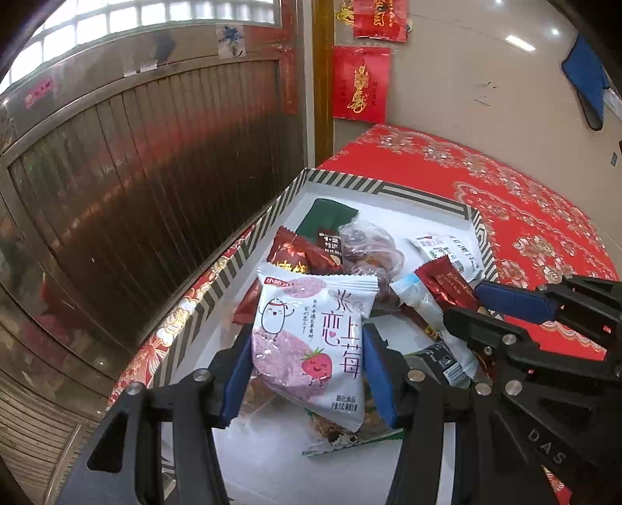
estimated width of the white packet at pixel (307,335) - 5 centimetres.
the pink strawberry depth - 10 centimetres.
the red packet at pixel (361,69) distance from viewpoint - 51 centimetres.
